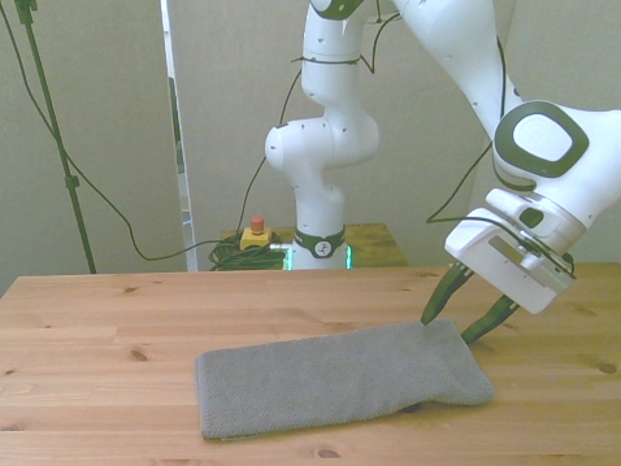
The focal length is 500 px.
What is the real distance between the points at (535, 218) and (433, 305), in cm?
16.7
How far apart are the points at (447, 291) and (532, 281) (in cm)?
12.0
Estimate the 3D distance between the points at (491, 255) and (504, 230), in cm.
3.6
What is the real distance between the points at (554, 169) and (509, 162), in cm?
5.3
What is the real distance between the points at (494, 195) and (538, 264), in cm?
12.0
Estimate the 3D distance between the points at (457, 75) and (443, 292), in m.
0.339
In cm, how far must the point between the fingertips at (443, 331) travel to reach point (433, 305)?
5.6
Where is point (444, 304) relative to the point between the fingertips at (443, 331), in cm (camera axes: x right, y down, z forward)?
-1.4, -4.0, -4.0
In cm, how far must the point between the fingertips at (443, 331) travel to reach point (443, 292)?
7.2
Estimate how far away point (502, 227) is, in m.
0.642
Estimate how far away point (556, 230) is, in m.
0.635
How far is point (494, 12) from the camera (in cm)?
69.6
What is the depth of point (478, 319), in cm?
75.0
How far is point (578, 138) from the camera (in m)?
0.611
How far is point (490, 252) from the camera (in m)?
0.662
